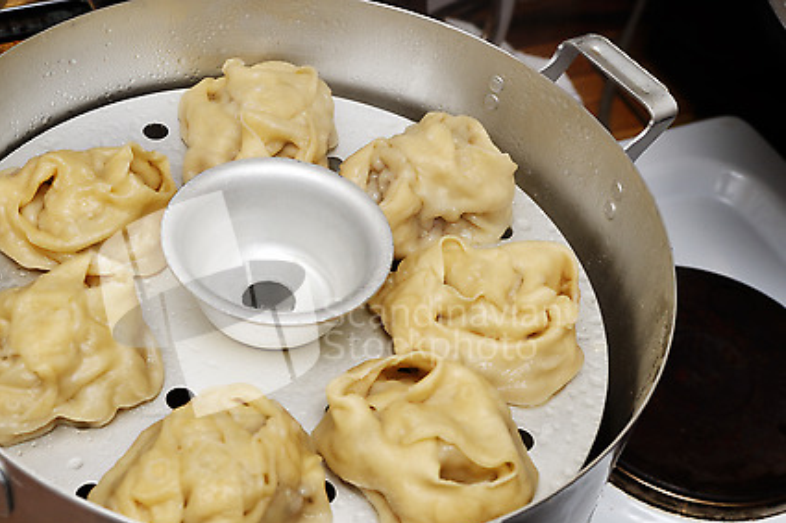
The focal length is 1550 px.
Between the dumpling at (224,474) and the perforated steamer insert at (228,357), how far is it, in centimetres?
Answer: 7.2 cm.
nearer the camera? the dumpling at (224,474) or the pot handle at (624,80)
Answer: The dumpling.
